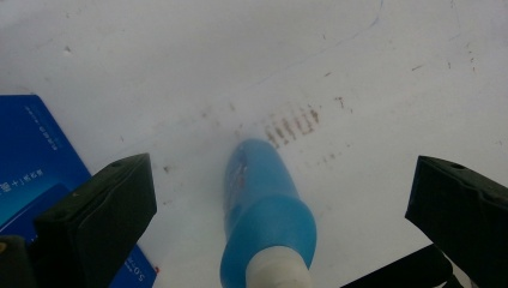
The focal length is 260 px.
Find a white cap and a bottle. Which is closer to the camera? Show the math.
White cap: pixel (277, 270), depth ≈ 12.0 cm
Bottle: pixel (268, 219), depth ≈ 14.5 cm
Compare the depths: 12.0 < 14.5
Answer: white cap
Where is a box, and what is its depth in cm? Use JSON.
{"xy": [43, 169], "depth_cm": 23.0}
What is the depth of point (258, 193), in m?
0.161
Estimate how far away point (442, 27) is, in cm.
29.0
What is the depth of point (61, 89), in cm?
26.8
